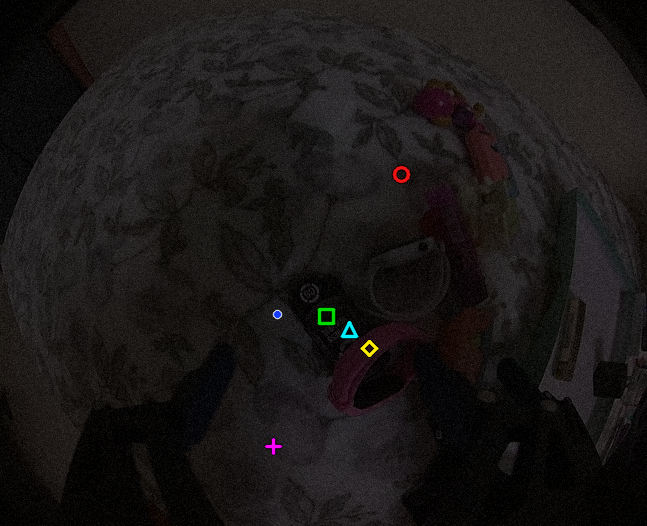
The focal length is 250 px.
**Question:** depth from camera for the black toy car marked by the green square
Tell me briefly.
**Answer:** The depth is 135 mm.

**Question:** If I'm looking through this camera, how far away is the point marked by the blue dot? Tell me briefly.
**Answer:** About 158 mm from the camera.

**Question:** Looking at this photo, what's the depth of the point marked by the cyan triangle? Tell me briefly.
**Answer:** Around 131 mm.

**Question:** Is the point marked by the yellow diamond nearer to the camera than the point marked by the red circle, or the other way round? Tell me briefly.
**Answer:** The nearer one is the point marked by the yellow diamond.

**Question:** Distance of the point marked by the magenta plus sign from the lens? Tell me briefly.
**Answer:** The point marked by the magenta plus sign sits about 143 mm away.

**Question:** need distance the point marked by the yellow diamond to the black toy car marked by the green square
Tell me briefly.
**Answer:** I get 31 mm.

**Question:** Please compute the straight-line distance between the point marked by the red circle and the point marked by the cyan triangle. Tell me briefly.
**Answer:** ~126 mm

